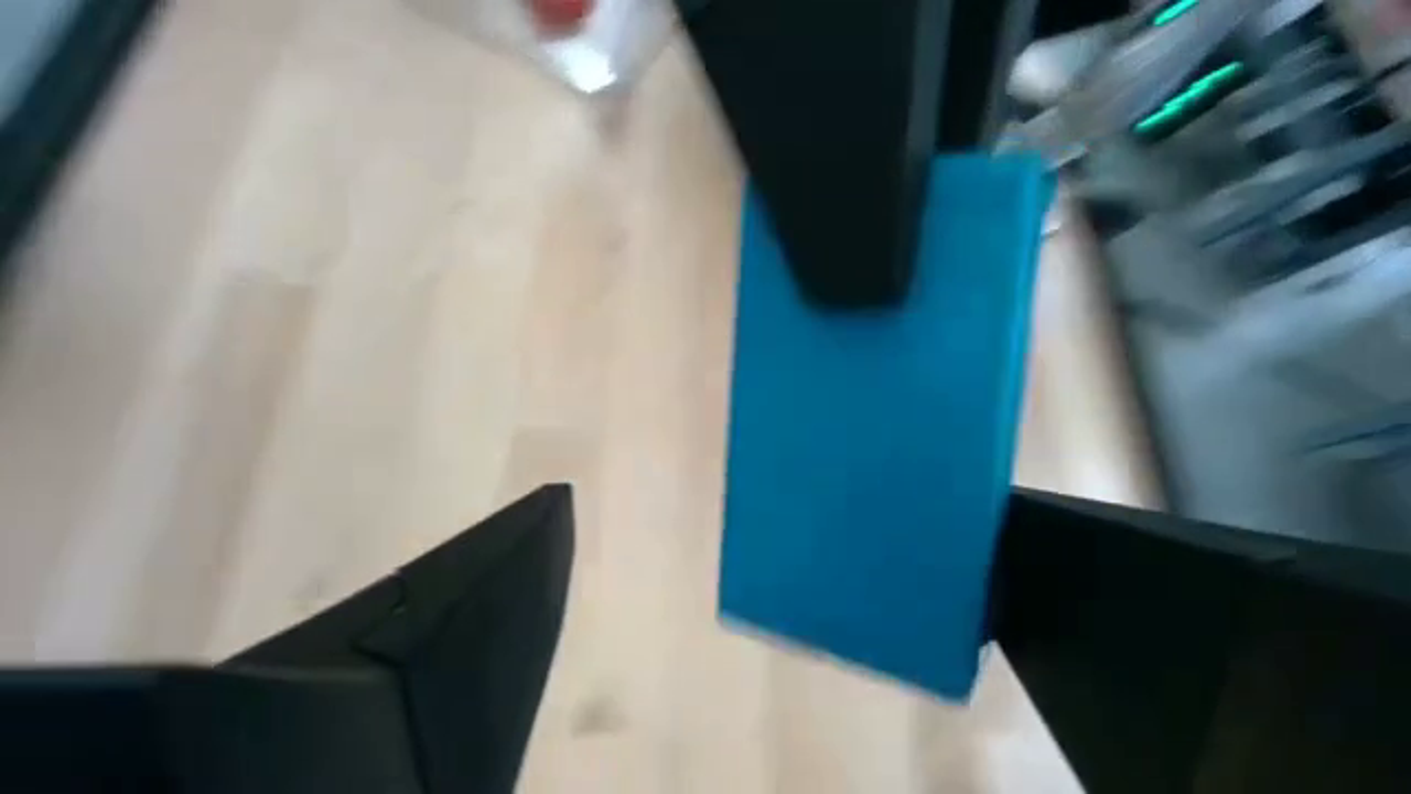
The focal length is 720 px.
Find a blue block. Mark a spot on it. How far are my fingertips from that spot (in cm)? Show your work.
Where the fingertips would meet: at (771, 520), depth ≈ 10.9 cm
Blue block: at (874, 393), depth ≈ 8.8 cm
Forward = object depth - fingertip depth = 8.8 - 10.9 = -2.1 cm
Right of the fingertips ≈ 1.1 cm
Down from the fingertips ≈ -1.9 cm
Distance = √(forward² + right² + down²) = √((-2.1)² + 1.1² + (-1.9)²) = 3.0 cm
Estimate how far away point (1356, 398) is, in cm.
326.8
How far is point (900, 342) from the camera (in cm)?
8.6
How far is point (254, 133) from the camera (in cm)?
33.2
